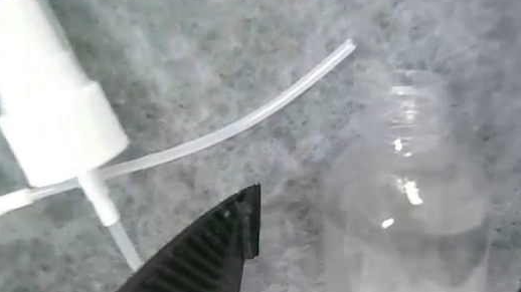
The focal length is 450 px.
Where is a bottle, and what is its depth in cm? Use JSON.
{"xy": [405, 206], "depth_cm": 14.3}
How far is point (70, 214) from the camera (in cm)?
13.3
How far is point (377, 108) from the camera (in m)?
0.132
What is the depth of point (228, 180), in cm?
13.5
